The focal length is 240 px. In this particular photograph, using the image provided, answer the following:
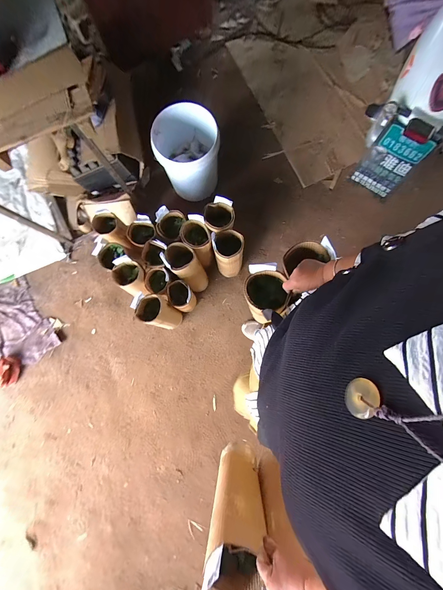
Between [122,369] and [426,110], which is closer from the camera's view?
[426,110]

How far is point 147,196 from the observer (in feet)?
4.71

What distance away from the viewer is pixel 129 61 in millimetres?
1198

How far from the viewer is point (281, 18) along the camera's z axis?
1367mm

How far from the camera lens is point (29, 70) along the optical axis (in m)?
0.67

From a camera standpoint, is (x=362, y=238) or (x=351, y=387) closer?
(x=351, y=387)

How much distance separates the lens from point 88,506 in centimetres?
126.7

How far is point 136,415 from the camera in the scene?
4.341 ft

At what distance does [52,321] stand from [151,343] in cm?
57.9

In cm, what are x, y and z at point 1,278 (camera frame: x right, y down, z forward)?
(-119.6, -8.7, 132.7)

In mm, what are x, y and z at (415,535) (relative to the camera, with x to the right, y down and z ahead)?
(105, 131, 133)

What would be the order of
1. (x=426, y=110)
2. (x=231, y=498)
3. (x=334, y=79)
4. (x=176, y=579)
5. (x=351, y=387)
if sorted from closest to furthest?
(x=351, y=387)
(x=231, y=498)
(x=426, y=110)
(x=176, y=579)
(x=334, y=79)

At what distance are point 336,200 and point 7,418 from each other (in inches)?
87.47

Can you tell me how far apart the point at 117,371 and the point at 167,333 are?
340 millimetres

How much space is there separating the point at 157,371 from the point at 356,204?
1450mm

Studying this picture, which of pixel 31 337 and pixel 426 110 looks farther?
pixel 31 337

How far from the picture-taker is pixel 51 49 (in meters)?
0.65

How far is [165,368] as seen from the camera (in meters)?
1.34

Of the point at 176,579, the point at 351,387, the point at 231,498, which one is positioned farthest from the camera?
the point at 176,579

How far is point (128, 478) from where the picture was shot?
1283 mm

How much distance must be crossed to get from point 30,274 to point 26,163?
627mm

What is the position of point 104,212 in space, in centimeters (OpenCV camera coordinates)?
(-50.5, -35.5, 105.2)

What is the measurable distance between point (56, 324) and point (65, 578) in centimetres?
126.3
